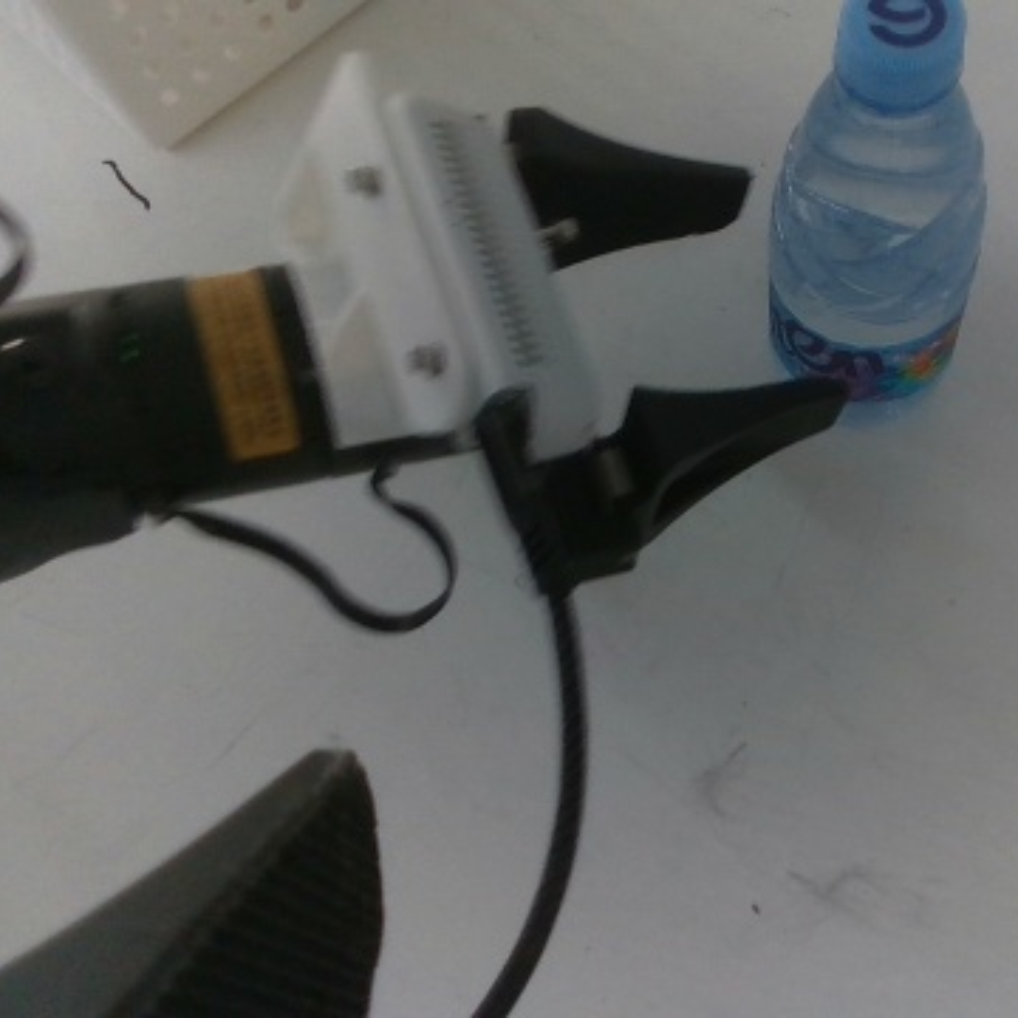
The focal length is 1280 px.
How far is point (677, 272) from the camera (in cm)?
46.6
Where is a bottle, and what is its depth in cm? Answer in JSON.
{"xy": [880, 241], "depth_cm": 34.6}
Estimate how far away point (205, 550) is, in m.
0.441
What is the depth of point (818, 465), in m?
0.433
